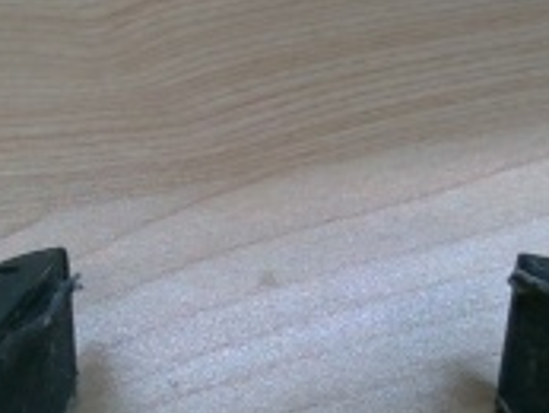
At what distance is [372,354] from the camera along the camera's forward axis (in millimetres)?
111

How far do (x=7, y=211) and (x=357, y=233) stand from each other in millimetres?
62

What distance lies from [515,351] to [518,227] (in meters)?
0.041

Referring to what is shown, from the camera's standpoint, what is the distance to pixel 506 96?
143 millimetres

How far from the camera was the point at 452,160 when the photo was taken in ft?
0.437

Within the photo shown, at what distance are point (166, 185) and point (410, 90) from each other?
53 mm

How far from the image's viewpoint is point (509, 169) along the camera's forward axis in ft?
0.436

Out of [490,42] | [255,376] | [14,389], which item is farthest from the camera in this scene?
[490,42]

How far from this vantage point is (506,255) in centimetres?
12.3

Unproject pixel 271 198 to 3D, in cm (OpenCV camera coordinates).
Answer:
(-0.1, -0.1, 12.6)

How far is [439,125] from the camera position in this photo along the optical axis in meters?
0.138

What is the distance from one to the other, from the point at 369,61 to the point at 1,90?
0.075 m

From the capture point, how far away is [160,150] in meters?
0.130

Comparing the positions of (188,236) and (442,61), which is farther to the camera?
(442,61)

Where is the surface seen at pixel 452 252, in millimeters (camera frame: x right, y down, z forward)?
(31, 8, 122)

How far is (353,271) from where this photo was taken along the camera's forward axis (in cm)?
11.9

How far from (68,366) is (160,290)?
0.100 ft

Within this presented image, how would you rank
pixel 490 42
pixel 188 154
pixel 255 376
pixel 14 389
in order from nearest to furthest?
pixel 14 389 < pixel 255 376 < pixel 188 154 < pixel 490 42

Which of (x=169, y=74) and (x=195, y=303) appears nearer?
(x=195, y=303)

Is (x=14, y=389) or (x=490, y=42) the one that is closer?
(x=14, y=389)

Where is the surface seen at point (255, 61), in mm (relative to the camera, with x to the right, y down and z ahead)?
(-4, -29, 144)

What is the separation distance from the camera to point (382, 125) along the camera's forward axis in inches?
5.40

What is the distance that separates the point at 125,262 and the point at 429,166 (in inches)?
2.33
